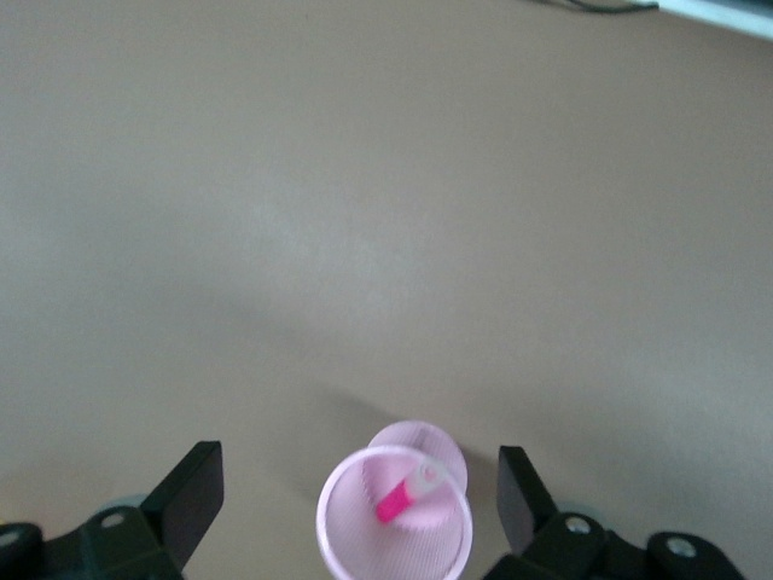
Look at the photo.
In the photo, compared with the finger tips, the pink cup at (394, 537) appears lower.
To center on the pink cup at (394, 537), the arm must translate right.
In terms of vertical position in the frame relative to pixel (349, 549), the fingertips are further up.
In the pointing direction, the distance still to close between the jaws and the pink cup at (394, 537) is 15.4 centimetres.
